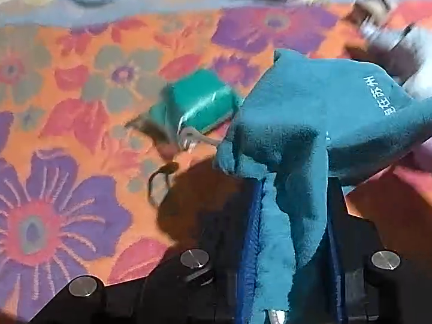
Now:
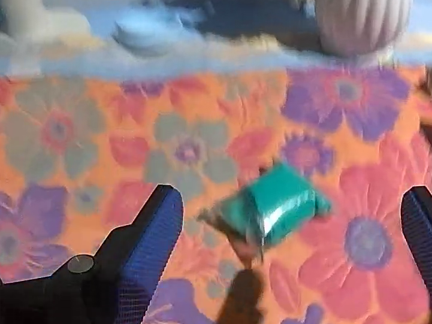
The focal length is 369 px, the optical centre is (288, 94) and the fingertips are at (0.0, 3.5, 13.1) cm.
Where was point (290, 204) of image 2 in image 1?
[207, 99]
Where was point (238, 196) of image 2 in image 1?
[160, 100]
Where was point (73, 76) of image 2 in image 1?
[27, 24]
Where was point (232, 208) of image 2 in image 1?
[154, 109]
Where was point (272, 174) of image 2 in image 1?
[192, 77]
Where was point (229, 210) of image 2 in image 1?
[151, 112]
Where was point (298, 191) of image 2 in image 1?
[215, 89]
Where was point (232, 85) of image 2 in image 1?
[169, 23]
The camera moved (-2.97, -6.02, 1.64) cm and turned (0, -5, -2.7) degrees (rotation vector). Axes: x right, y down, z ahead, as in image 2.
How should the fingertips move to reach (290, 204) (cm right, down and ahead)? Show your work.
Match in image 1: (207, 99)
Lens distortion: small
Without the rotation = (207, 99) rotated by (0, 5, 2.7) degrees = (240, 96)
Parallax in y = 96 - 204 = -108 px
Pixels from centre = 96 - 94 = 2 px
Depth = (focal length * move down - pixels from centre * move ahead) / parallax = (369 * (-6.02) - 2 * 1.64) / (-108) = (-2221.38 - 3.28) / (-108) = -2224.66 / (-108) = 20.6 cm
Right of the camera ≈ 0.1 cm
Down from the camera ≈ 6.4 cm
Offset = (right, down, depth) - fingertips = (0.1, 6.4, 20.6) - (0.0, 3.5, 13.1) = (0.1, 2.9, 7.5) cm
Between the fingers? no
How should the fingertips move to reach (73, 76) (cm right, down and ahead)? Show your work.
Match in image 1: (27, 24)
Lens distortion: too large to triangulate
Estimated depth ≈ 28.8 cm
Right of the camera ≈ -19.1 cm
Down from the camera ≈ -1.5 cm
Offset = (right, down, depth) - fingertips = (-19.1, -1.5, 28.8) - (0.0, 3.5, 13.1) = (-19.1, -5.0, 15.7) cm
Between the fingers? no
